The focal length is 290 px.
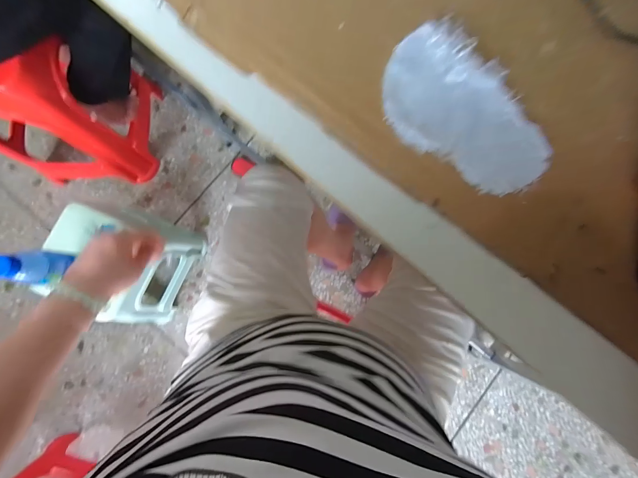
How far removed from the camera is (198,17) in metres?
0.24

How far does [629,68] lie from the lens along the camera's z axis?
0.23 metres

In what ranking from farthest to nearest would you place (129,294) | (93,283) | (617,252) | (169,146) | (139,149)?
1. (169,146)
2. (139,149)
3. (129,294)
4. (93,283)
5. (617,252)

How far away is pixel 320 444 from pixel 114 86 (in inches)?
40.25

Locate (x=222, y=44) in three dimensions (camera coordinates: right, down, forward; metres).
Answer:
(-0.079, -0.159, 0.240)

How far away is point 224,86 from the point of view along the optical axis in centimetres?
23.9

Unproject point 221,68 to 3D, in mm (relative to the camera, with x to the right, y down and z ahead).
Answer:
(-80, -140, 240)

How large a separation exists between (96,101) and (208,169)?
0.35 meters

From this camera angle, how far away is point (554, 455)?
3.126 ft

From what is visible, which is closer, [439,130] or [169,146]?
[439,130]

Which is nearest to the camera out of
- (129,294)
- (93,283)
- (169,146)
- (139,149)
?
(93,283)

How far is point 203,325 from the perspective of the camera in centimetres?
42.1

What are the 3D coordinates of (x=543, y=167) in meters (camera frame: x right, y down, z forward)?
(0.169, -0.054, 0.222)

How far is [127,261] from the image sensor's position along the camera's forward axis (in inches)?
13.95

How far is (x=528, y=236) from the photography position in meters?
0.23

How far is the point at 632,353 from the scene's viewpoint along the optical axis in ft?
0.74

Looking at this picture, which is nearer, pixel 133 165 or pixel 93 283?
pixel 93 283

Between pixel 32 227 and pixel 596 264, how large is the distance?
4.729ft

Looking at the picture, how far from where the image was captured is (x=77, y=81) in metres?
0.74

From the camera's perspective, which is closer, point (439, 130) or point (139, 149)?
point (439, 130)

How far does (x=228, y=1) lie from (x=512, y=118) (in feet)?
0.81

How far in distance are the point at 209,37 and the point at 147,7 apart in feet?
0.20

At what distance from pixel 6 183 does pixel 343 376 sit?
4.378ft
